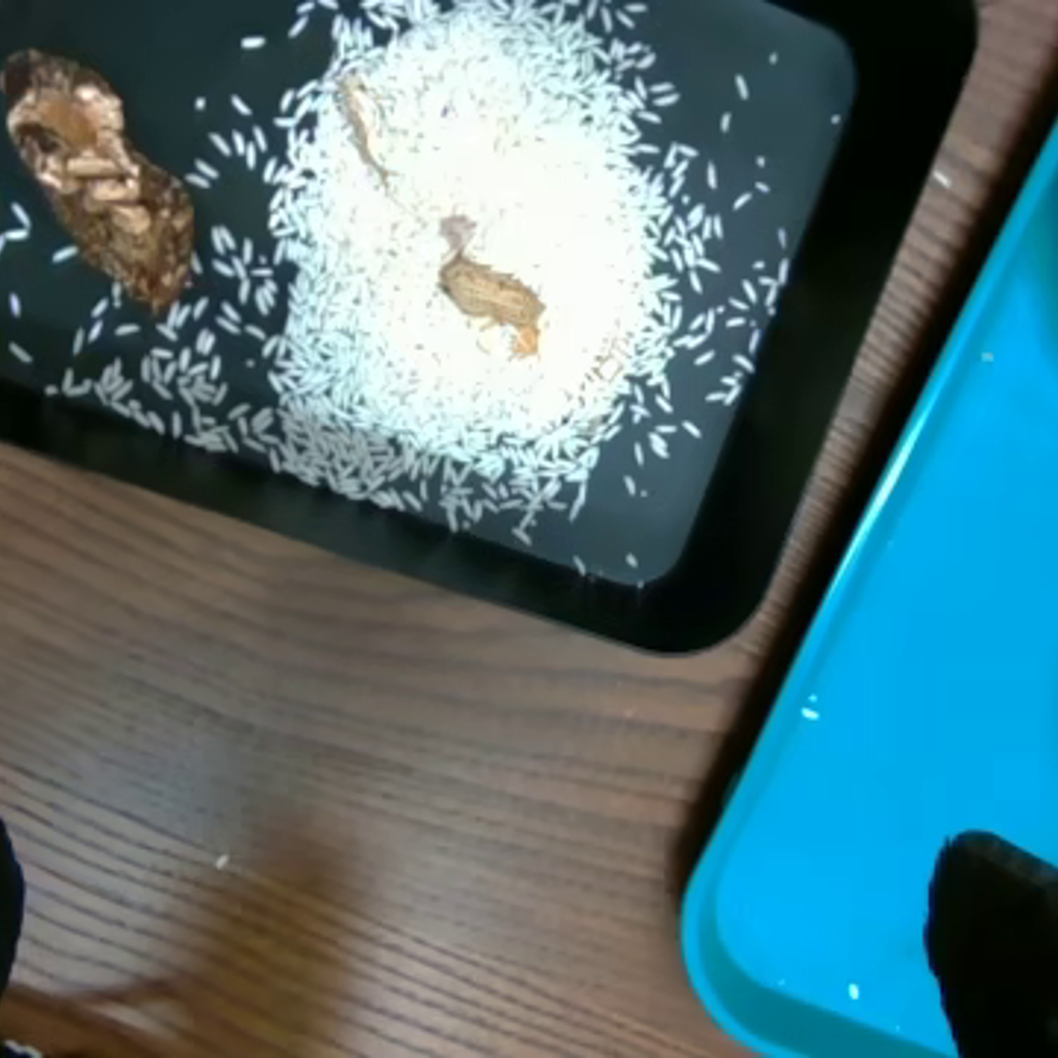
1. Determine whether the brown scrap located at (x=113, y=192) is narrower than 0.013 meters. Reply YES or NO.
NO
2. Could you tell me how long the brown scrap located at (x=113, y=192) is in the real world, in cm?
I'd say 6.9 centimeters.
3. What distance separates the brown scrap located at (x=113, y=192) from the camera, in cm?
It's 22.9 centimeters away.
